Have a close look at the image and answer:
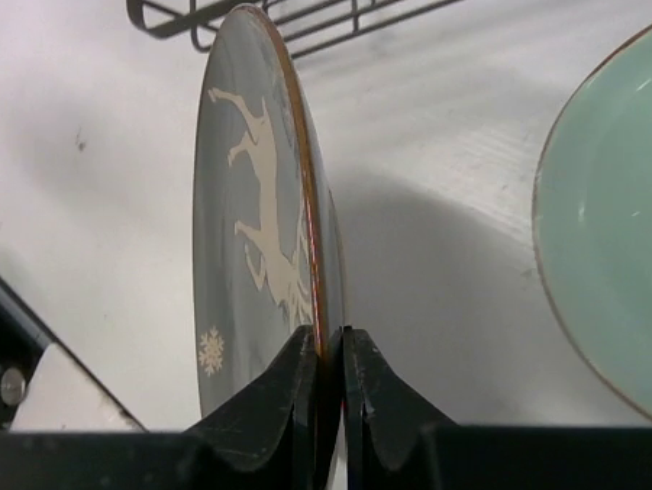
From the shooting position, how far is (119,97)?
0.44 meters

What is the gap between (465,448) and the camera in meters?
0.03

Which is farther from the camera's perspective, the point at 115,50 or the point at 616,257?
the point at 115,50

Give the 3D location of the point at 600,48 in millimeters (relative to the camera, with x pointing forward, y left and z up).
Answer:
(268, -129, 92)

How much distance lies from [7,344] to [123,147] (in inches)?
7.61

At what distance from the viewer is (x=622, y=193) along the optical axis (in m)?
0.26

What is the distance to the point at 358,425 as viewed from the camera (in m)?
0.09

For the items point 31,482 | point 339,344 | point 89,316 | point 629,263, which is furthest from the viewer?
point 89,316

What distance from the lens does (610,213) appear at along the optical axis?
0.26 meters

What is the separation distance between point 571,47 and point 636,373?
0.15m

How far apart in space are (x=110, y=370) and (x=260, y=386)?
34.5 centimetres

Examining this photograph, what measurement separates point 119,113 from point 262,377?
387mm

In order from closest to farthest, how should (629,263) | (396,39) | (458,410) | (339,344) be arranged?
1. (339,344)
2. (629,263)
3. (458,410)
4. (396,39)

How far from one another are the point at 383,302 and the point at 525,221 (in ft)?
0.28

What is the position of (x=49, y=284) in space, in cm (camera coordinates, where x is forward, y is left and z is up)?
(45.7, 22.2, -3.2)

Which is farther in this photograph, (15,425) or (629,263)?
(15,425)

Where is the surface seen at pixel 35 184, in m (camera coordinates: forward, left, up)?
(0.485, 0.247, 0.051)

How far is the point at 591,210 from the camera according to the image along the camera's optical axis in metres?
0.26

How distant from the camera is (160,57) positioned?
42.6 cm

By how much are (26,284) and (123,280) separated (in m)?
0.12

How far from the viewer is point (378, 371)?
10.8cm

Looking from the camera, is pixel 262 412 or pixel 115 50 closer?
pixel 262 412

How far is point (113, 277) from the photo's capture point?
41.9 cm
